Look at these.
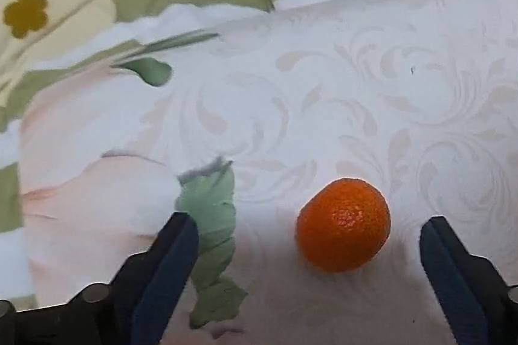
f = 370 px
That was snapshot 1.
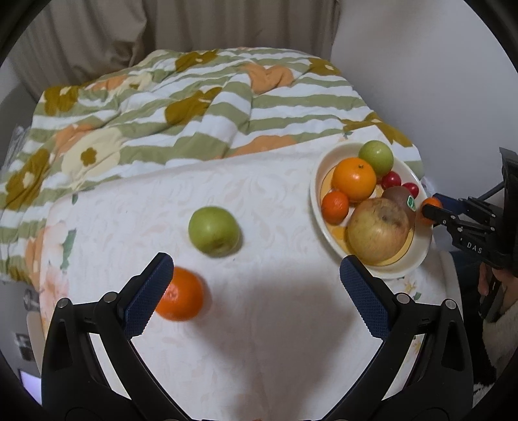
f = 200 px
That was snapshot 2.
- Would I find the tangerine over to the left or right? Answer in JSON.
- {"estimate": "left"}
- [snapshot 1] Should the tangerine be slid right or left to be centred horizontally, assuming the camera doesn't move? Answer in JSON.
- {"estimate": "left"}
